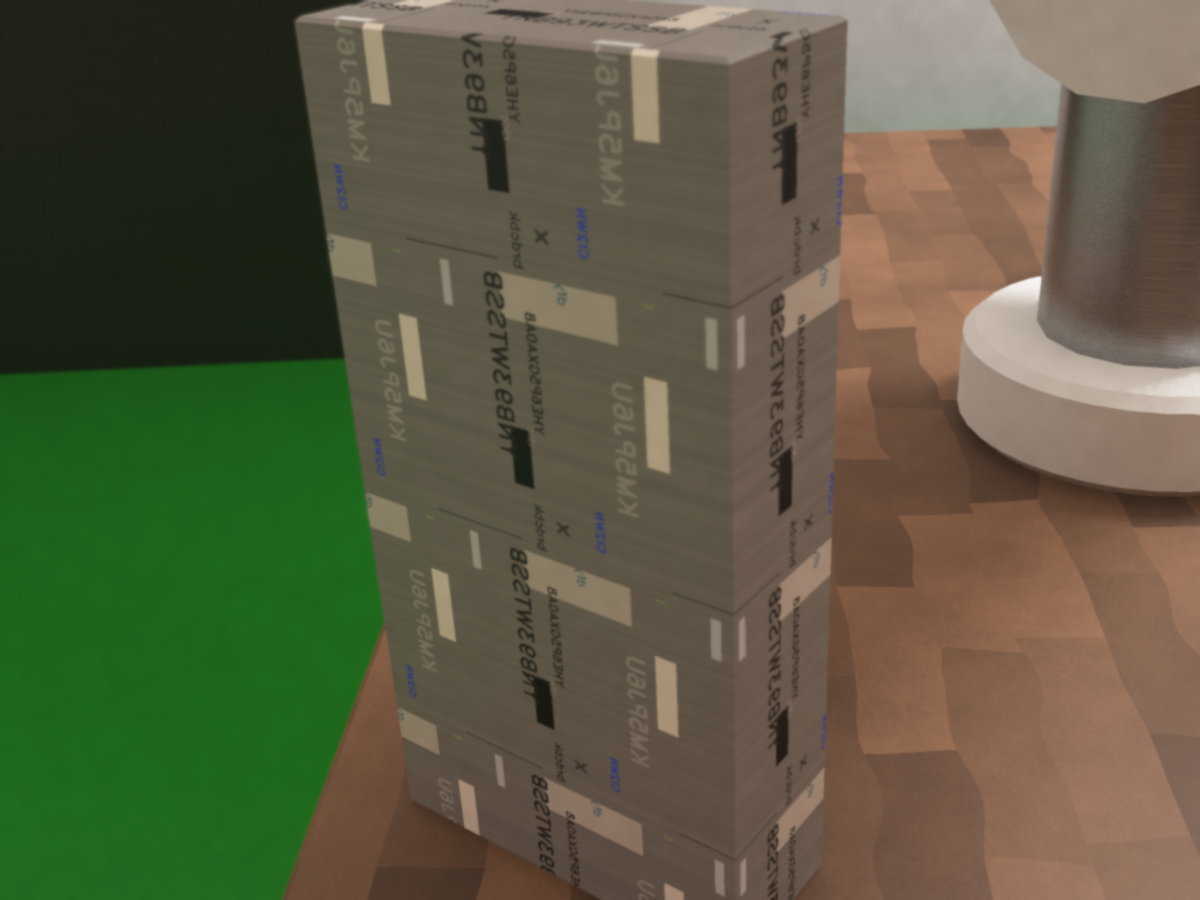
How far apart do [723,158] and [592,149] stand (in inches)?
0.95

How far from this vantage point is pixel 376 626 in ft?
6.781

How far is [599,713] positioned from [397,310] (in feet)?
0.287

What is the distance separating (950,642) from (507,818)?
0.137 m

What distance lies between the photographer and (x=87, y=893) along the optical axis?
1606mm

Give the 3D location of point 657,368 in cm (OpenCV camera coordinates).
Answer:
(0.9, -1.3, 22.3)

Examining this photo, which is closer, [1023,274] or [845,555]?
[845,555]

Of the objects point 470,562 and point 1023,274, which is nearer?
point 470,562

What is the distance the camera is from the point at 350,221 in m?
0.254

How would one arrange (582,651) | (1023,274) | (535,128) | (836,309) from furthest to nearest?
(1023,274) → (582,651) → (836,309) → (535,128)

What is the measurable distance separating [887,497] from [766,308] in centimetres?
23.6

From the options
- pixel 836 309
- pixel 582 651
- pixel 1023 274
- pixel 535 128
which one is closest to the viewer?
pixel 535 128

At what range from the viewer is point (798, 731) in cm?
27.0

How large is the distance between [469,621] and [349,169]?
0.094 meters

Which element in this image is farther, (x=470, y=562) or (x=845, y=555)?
(x=845, y=555)

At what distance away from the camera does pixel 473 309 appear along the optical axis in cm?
24.3

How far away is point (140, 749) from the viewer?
1837mm

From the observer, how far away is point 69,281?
9.545 ft

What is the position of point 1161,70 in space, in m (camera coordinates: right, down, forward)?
(0.157, -0.106, 0.381)

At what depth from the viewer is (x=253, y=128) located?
9.048ft

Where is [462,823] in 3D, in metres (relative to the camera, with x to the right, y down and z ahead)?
(-0.032, 0.086, 0.315)

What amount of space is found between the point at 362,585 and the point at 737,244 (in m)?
2.021

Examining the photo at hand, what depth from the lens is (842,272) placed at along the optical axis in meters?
0.625
